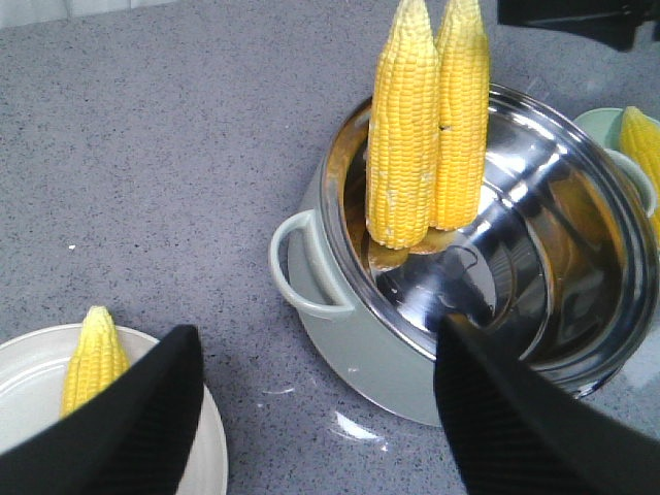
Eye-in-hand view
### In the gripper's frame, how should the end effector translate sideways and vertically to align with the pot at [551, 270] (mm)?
right 188 millimetres, down 111 millimetres

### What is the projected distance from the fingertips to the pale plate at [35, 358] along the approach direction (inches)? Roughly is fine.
8 inches

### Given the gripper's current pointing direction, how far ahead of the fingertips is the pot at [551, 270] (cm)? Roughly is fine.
26 centimetres

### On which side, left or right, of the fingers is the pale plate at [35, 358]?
left

